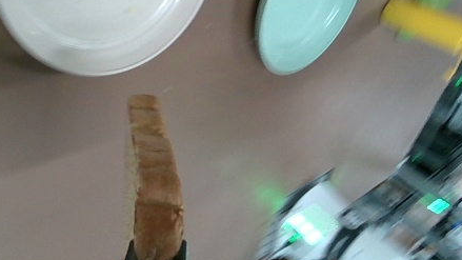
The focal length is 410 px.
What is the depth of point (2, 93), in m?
0.35
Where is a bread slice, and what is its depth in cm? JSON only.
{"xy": [154, 182], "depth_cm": 14.2}
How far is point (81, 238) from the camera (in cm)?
52.4
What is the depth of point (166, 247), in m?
0.13
